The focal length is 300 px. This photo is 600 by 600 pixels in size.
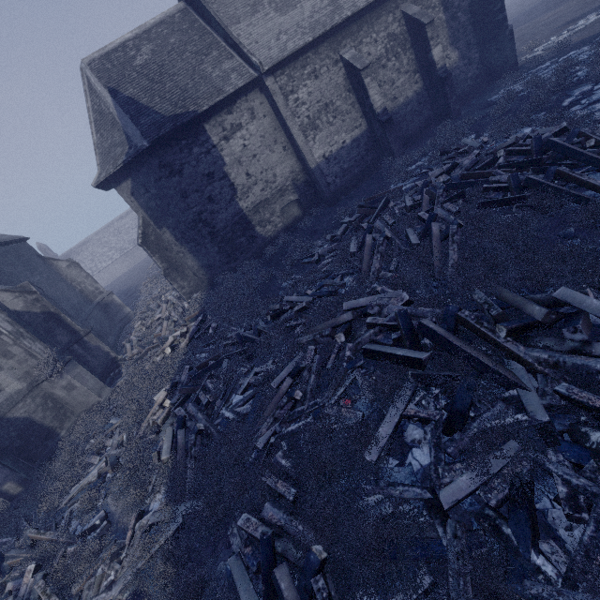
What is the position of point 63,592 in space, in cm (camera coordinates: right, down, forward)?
(-441, 544, 559)

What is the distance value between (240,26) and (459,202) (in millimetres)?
13338

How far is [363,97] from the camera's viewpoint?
15.3 meters

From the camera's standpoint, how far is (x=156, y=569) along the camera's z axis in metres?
4.98

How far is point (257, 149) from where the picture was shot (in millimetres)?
15047

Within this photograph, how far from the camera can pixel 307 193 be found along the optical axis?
16766 mm

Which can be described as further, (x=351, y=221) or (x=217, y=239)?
(x=217, y=239)

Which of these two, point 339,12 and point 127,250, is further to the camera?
point 127,250

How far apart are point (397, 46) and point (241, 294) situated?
15435mm

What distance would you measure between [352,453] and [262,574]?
6.27 feet

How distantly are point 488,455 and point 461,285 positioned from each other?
3481 mm

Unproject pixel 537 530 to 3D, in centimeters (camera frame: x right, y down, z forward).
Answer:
(248, 240, 312)

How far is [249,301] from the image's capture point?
1177 centimetres

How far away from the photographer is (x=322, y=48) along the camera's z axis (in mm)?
14375

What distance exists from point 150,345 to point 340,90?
15559 mm

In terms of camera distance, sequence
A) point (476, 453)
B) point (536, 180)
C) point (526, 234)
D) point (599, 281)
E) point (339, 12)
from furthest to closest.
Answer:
point (339, 12) > point (536, 180) > point (526, 234) > point (599, 281) > point (476, 453)

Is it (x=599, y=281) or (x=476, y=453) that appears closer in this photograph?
(x=476, y=453)

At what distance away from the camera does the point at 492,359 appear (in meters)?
4.55

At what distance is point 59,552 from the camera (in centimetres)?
654

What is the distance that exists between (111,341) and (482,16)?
28.2 metres

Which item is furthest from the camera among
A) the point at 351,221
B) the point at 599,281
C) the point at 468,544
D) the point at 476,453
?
the point at 351,221

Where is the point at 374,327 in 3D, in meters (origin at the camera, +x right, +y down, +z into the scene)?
(1.57, 0.58, 6.30)

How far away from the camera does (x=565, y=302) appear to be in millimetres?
4508
